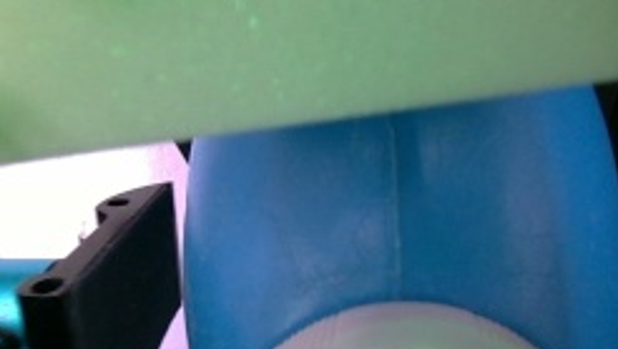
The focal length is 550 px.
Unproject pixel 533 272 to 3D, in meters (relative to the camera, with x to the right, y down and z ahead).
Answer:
(0.030, 0.013, 0.070)

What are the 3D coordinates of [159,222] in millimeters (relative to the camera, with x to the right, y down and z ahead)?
(-27, 9, 98)

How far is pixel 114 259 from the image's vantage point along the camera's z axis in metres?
0.082

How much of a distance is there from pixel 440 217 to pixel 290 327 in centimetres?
2.5

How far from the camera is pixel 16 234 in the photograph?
11.65 inches

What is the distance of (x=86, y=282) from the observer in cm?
7.4

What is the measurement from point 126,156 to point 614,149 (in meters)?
0.296

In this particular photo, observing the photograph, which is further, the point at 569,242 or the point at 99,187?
the point at 99,187

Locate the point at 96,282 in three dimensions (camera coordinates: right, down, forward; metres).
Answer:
(-0.030, 0.015, 0.077)

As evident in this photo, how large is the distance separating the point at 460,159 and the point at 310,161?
2.0 centimetres

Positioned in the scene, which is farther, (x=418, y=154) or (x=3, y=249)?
(x=3, y=249)

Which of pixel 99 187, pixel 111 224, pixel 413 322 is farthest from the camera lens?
pixel 99 187

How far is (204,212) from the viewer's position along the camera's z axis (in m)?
0.079

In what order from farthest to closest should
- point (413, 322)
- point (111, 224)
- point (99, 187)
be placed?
point (99, 187) > point (111, 224) > point (413, 322)

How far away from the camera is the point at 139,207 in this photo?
0.308ft

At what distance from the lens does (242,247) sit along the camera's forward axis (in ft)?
0.246

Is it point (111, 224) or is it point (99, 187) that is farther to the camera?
point (99, 187)

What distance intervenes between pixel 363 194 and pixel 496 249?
1.9 cm

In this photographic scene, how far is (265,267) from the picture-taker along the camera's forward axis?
2.89 inches

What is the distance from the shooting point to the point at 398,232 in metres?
0.071

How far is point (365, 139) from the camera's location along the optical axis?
72mm

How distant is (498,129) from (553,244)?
0.056 feet
